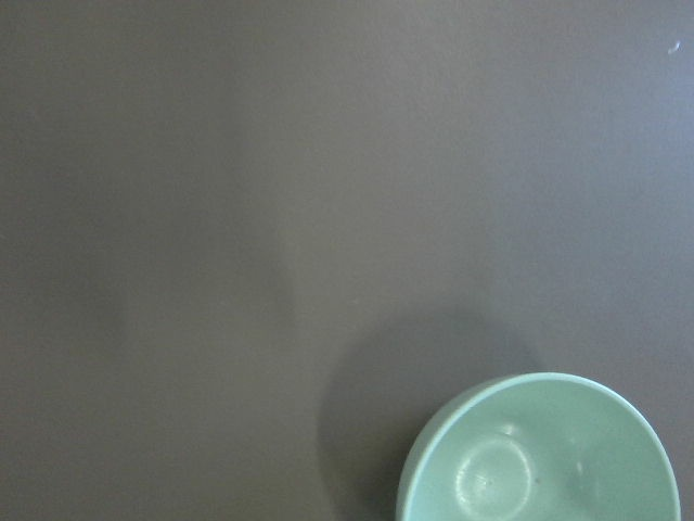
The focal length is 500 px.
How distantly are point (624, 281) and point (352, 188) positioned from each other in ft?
0.531

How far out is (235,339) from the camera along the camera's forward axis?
0.244 metres

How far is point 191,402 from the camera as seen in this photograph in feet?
0.787

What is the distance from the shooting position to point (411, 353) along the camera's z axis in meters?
0.260

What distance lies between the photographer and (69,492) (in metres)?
0.229

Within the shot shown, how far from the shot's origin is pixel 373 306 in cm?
25.7

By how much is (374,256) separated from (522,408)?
0.332 feet

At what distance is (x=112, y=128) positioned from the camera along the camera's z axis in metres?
0.237

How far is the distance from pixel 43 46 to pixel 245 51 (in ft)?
0.302

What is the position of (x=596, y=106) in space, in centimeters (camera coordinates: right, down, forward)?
(14.0, -8.8, 28.2)

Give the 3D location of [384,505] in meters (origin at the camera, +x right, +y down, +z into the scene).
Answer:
(0.019, 0.122, 0.254)

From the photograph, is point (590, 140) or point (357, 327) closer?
point (357, 327)

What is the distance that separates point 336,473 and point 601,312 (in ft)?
0.550

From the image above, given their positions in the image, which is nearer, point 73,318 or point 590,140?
point 73,318

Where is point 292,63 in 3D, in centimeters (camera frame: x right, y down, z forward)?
(-2.8, -10.0, 25.2)

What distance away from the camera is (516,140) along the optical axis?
27.3 cm

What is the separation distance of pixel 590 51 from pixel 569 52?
1.3cm

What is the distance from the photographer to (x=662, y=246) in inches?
11.32

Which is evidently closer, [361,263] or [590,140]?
[361,263]

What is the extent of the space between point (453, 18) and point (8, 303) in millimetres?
260

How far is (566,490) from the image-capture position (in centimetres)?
24.3
